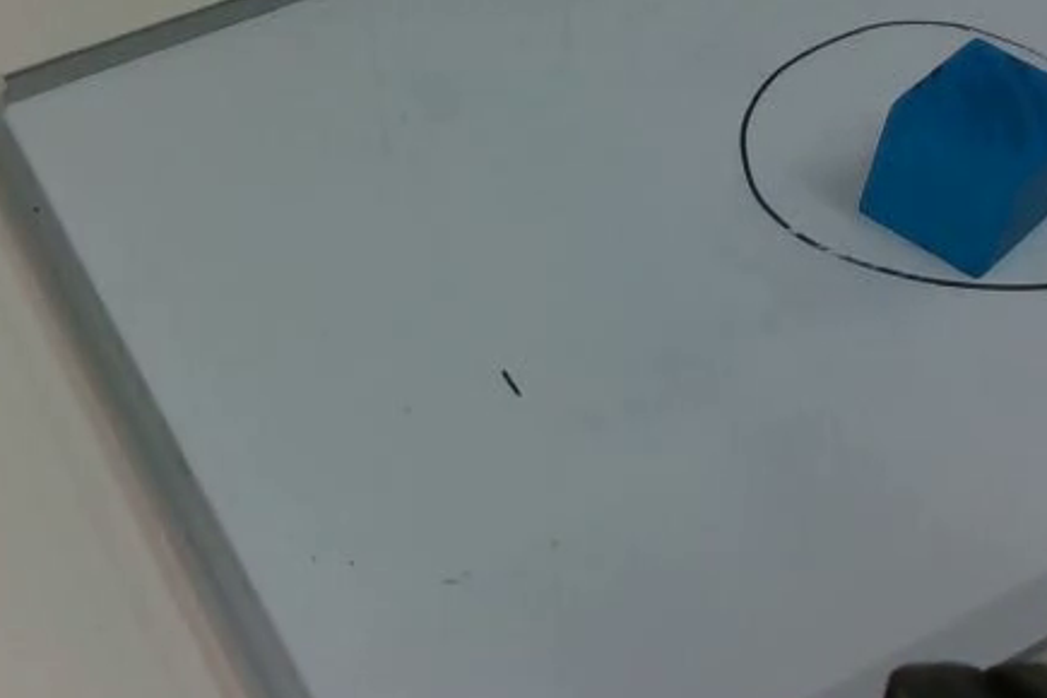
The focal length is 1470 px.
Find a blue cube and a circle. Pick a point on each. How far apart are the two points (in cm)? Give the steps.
Blue cube: pixel (983, 140), depth ≈ 47.8 cm
Circle: pixel (821, 104), depth ≈ 57.0 cm
Offset in the image plane ≈ 3.8 cm
Depth offset = 57.0 - 47.8 = 9.2 cm
Distance = √(offset in the image plane² + depth offset²) = √(3.8² + 9.2²) = 10.0 cm
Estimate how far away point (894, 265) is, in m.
0.514
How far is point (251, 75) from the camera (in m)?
0.598
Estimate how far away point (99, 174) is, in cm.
56.4
